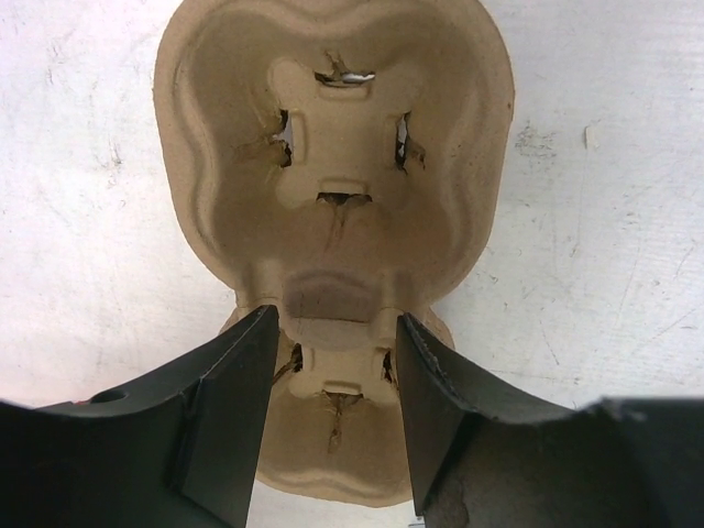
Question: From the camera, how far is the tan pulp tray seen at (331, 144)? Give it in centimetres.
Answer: approx. 16.0 centimetres

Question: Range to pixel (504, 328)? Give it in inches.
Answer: approx. 9.0 inches

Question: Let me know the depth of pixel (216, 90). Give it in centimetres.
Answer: approx. 12.7 centimetres

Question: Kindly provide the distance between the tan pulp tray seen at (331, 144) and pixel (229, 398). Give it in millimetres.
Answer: approx. 101 millimetres

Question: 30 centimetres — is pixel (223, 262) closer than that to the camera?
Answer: yep

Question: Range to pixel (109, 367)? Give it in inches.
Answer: approx. 11.1 inches

